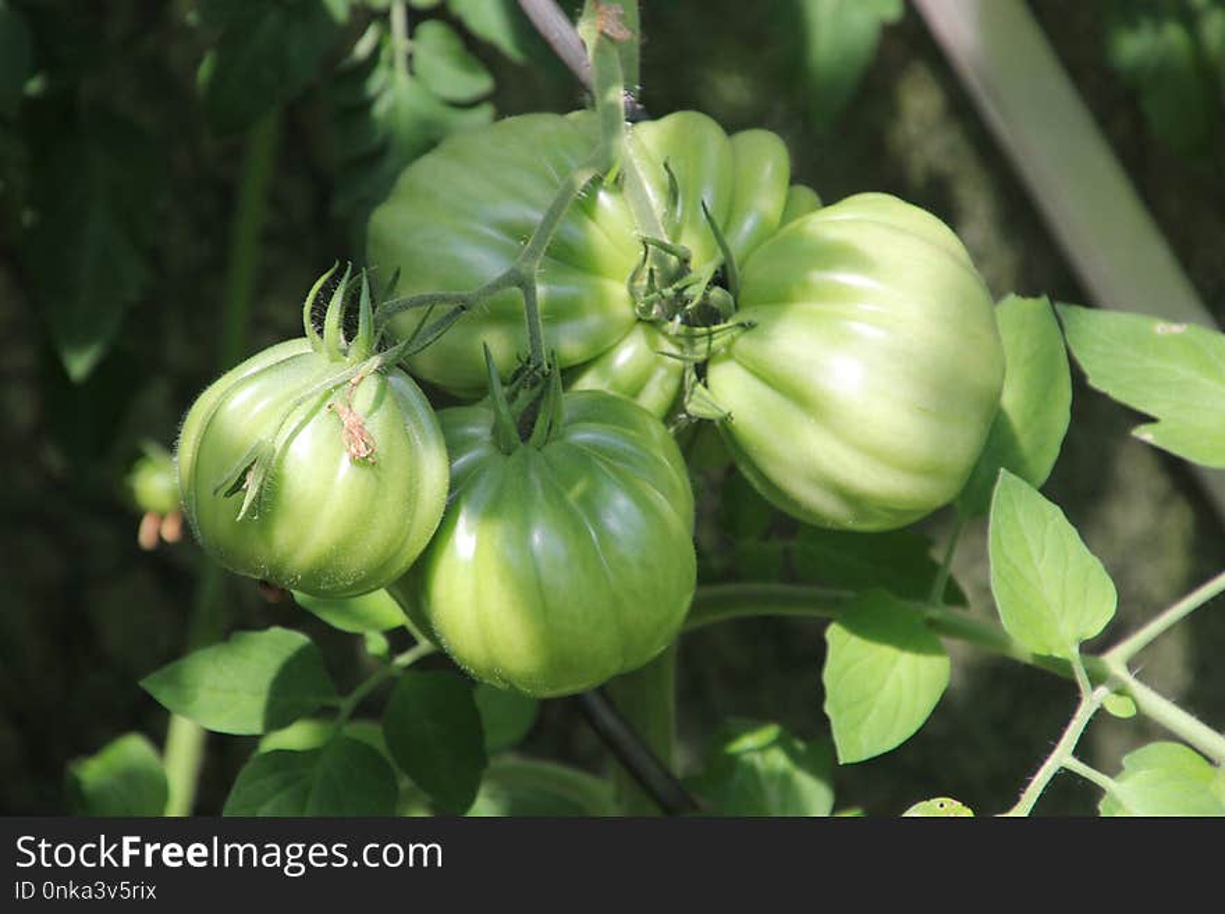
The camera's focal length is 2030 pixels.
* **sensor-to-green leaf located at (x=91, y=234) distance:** 57.1 cm.
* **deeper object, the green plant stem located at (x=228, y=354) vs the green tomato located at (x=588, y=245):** The green plant stem.
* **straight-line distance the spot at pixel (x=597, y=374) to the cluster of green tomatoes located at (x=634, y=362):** 0.8 cm.
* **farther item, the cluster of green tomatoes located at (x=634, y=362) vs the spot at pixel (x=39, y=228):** The spot at pixel (x=39, y=228).
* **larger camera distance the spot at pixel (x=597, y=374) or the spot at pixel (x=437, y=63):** The spot at pixel (x=437, y=63).
